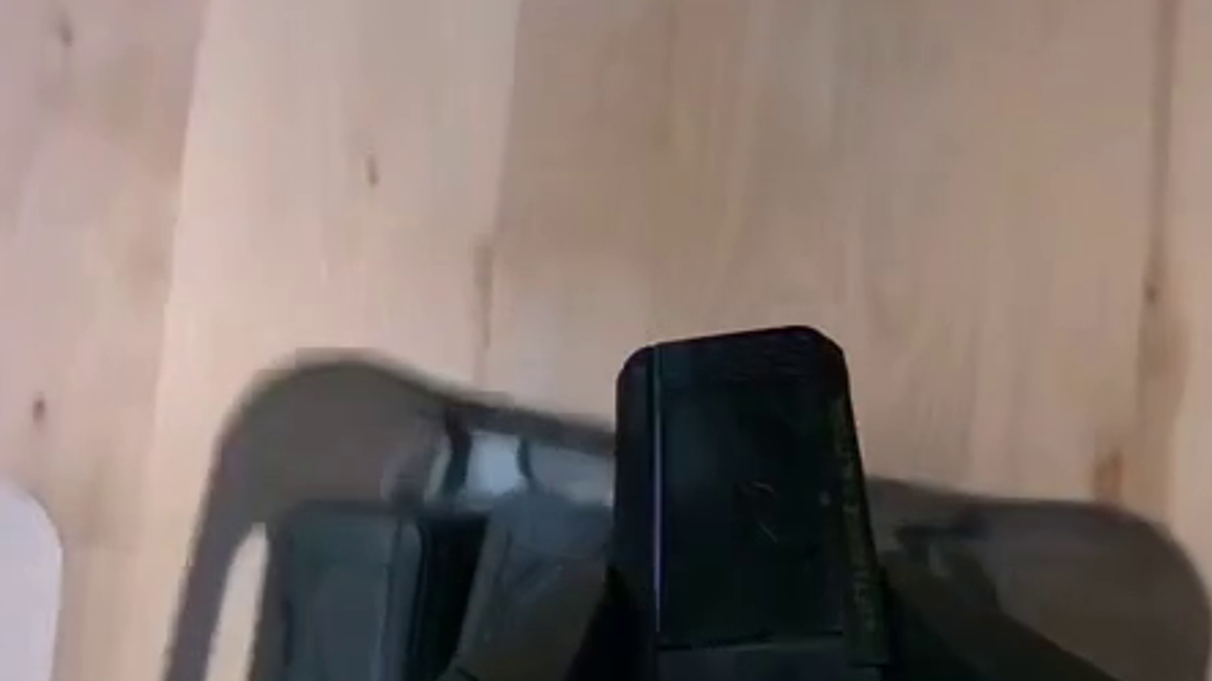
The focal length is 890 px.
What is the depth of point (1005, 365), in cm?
25.3
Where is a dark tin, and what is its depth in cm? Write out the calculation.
Location: (734, 488)
Edges: (631, 635), (881, 613)
Size in pixels = sqrt((881 - 631)**2 + (635 - 613)**2) = 251 px
True size ~ 2.7 cm
Depth = focal length * true size / size in pixels = 890 * 2.7 / 251 = 9.6 cm
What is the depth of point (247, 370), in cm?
25.2
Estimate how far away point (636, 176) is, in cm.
25.6
